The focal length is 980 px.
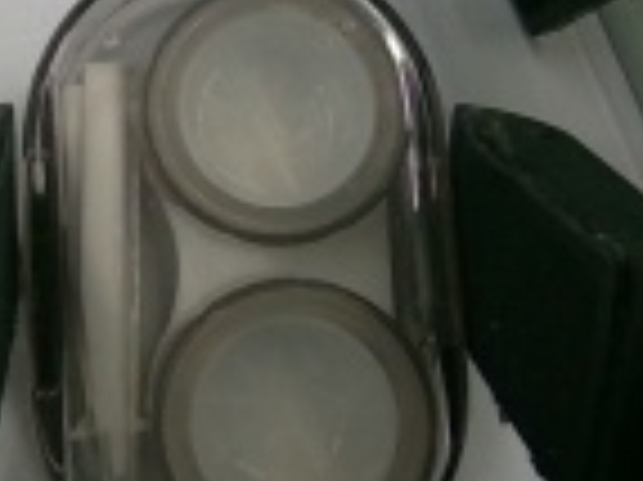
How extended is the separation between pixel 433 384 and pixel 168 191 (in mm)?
29

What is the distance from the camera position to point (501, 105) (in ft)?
0.38

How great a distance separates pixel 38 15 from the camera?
108 mm

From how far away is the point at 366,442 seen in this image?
9.3 cm

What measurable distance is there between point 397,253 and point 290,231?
0.038 ft

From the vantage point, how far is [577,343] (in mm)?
74

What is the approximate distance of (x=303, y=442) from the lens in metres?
0.09

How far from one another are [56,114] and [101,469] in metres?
0.03

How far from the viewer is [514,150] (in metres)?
0.08

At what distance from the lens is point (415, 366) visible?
0.09m

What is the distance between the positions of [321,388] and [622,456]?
0.03 meters

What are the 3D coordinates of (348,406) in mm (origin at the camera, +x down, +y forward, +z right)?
(15, 93, 2)

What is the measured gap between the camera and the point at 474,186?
0.282 feet

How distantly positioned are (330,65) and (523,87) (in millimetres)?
35

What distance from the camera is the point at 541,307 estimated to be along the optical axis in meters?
0.08

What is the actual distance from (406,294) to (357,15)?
2.5 centimetres

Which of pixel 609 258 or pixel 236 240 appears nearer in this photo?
pixel 609 258

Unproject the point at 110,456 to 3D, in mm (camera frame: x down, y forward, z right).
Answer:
(19, 88, -19)

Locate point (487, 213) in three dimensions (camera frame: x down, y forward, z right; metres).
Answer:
(-0.002, 0.084, 0.013)
